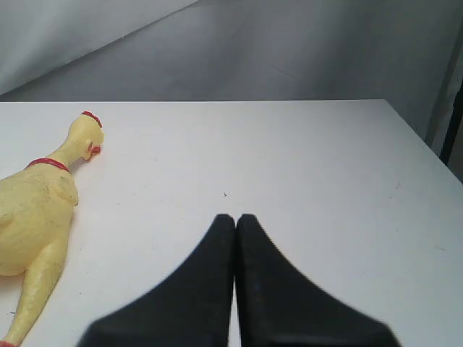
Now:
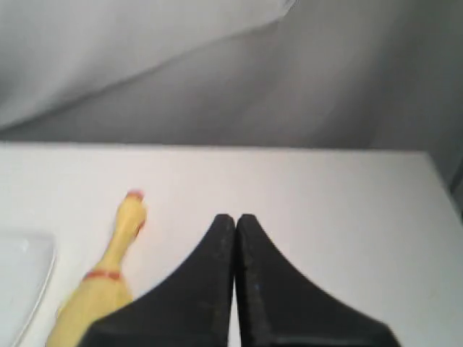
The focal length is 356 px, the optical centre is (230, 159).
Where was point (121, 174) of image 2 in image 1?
hidden
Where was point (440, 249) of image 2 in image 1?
[398, 159]
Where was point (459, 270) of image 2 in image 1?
[419, 171]
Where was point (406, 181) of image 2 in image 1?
[358, 121]
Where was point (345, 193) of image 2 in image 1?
[302, 130]
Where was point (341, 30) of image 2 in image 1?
[286, 13]
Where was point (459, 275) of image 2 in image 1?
[420, 174]
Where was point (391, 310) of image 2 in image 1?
[356, 200]
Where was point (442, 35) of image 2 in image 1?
[373, 18]
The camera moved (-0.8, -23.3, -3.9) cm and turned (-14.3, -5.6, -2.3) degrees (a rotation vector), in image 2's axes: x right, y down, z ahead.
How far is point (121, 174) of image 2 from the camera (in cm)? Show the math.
In image 1: hidden, so can't triangulate
Depth ≈ 61.1 cm
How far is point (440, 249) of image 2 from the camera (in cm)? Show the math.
In image 1: (398, 159)
Lens distortion: small
Corrected for the turn = (398, 159) rotated by (14.3, 5.6, 2.3) degrees = (451, 74)
Parallax in y = 74 - 249 = -175 px
Pixels from centre = 74 - 159 = -85 px
Depth = (focal length · move down - pixels from centre · move ahead) / parallax = (356 · (-23.3) - (-85) · (-3.9)) / (-175) = (-8294.8 - 331.5) / (-175) = -8626.3 / (-175) = 49.3 cm
